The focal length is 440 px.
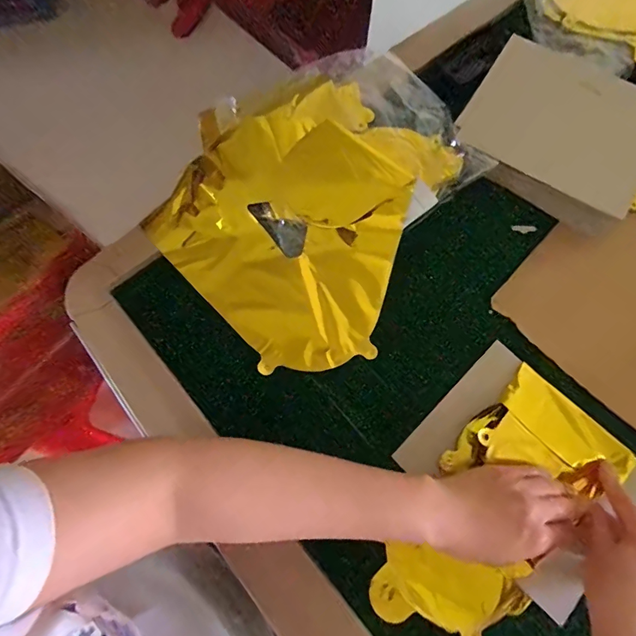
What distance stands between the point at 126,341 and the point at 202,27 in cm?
32.4

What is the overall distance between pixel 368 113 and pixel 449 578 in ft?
1.576

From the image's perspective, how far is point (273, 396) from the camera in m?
0.431

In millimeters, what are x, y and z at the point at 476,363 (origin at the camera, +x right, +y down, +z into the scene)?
(159, 45, 437)

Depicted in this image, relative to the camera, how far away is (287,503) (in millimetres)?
321

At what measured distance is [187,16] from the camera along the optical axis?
37.9cm

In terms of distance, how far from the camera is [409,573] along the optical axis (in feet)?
1.235

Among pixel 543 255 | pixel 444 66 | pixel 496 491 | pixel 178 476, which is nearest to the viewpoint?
pixel 178 476

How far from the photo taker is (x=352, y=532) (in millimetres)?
330

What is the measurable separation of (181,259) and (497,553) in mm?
403

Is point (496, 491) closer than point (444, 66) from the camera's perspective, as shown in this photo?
Yes

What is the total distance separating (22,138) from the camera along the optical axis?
1.345 ft

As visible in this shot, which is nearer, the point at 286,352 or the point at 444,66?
the point at 286,352

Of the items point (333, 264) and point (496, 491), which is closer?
point (496, 491)

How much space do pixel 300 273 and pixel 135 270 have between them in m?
0.179

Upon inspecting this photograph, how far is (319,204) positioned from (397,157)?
0.118 meters

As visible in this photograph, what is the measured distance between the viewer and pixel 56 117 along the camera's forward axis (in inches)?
15.60

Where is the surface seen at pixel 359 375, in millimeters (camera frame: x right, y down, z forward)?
(42, 57, 436)

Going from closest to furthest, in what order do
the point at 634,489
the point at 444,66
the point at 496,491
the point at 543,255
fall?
1. the point at 496,491
2. the point at 634,489
3. the point at 543,255
4. the point at 444,66

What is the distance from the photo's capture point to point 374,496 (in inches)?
13.06

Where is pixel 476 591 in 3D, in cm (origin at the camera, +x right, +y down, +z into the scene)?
(13.3, 23.0, 36.5)

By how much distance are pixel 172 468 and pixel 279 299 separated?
21.6 cm

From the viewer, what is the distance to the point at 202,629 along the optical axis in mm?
361
